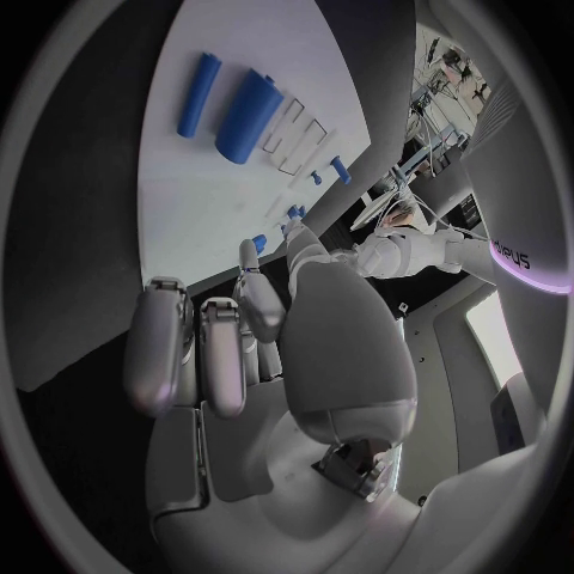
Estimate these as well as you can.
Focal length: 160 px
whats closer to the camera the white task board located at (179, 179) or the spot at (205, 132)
The spot at (205, 132), it seems.
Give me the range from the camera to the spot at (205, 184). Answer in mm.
Around 151 mm.
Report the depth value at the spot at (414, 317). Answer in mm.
The depth is 2295 mm.
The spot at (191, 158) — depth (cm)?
The depth is 11.5 cm.
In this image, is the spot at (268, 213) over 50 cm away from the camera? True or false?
False
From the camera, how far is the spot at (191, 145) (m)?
Around 0.105 m.
